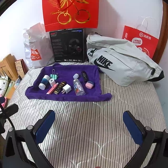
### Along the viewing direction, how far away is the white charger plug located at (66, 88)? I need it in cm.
33.8 centimeters.

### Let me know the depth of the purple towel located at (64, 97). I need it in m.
0.307 meters.

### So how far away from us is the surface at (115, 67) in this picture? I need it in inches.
13.3 inches.

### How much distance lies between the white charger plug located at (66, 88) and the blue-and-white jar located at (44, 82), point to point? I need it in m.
0.132 meters.

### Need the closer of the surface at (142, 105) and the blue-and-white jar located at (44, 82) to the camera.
The surface at (142, 105).

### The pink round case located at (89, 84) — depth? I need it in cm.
35.7 centimeters.

